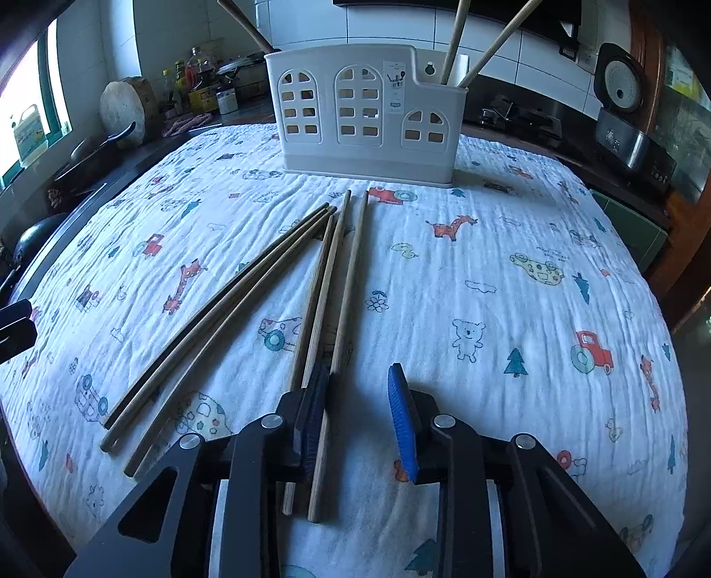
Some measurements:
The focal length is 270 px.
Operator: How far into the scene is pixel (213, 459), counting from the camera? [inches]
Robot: 2.5
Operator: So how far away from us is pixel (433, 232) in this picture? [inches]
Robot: 7.8
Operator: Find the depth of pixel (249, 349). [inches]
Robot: 5.5
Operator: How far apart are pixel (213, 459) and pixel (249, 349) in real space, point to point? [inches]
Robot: 3.2
